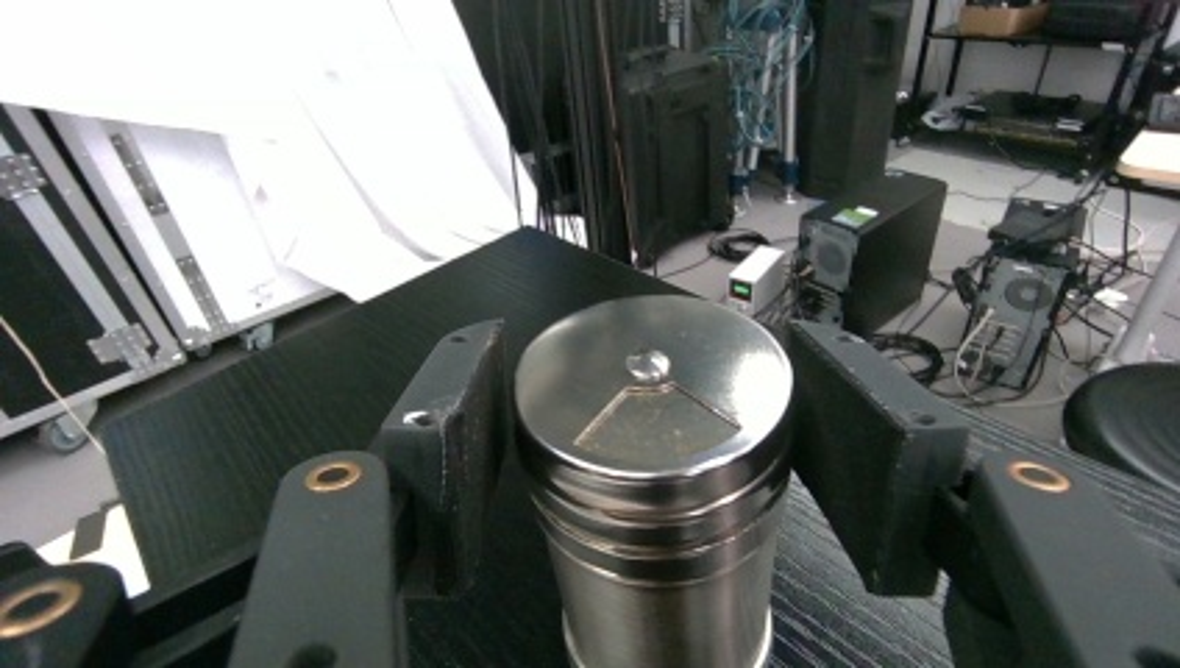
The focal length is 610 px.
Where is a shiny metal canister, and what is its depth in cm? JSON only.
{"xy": [652, 379], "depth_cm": 7.4}
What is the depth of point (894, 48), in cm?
199.8
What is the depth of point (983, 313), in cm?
136.0
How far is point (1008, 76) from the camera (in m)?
2.539
